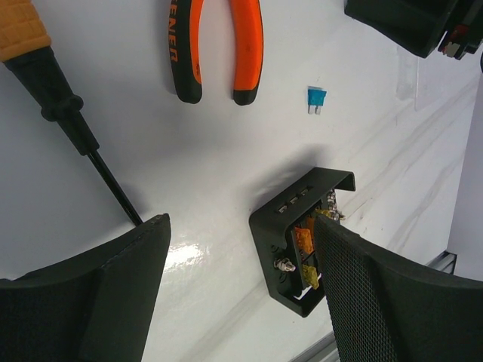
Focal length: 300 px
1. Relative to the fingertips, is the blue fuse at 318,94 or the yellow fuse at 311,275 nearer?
The yellow fuse.
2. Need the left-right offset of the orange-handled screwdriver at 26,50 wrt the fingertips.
Left by 69 mm.
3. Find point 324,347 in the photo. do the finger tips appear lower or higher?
Higher.
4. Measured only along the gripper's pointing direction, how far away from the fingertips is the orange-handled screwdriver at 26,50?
18 mm.
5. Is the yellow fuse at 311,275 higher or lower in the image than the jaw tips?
Lower.
